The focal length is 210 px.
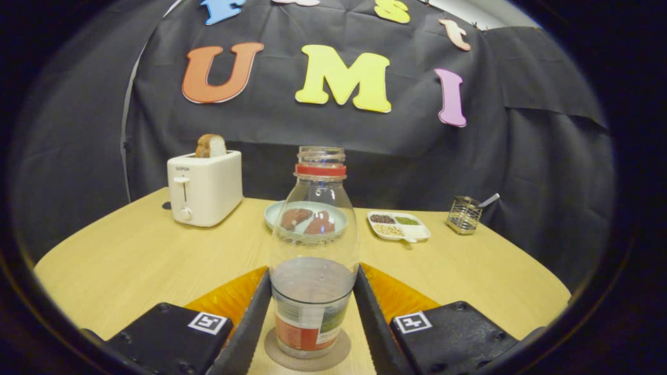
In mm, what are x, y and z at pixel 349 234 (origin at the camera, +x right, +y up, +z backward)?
(10, -31, -116)

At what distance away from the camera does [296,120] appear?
0.659 meters

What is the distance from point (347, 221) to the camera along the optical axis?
116 mm

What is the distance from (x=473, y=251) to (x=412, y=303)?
0.499 m

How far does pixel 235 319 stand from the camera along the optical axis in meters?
0.072

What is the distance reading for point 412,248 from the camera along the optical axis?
1.426ft

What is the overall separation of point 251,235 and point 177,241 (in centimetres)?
16.3

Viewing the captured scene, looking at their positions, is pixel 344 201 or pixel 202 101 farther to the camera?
pixel 202 101

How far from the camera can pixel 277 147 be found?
2.178 ft

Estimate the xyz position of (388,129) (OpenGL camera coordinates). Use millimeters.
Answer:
(208, 245, -727)

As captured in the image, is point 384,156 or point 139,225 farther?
point 384,156

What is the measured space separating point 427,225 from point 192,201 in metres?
0.633

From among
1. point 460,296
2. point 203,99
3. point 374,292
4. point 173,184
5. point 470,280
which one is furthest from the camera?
point 203,99

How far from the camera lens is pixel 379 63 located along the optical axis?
2.189ft

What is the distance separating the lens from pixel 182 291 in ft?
0.667

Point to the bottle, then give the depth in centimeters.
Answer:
(313,252), 10.6 centimeters

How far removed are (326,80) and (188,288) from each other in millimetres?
774

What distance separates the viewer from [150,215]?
0.377 meters
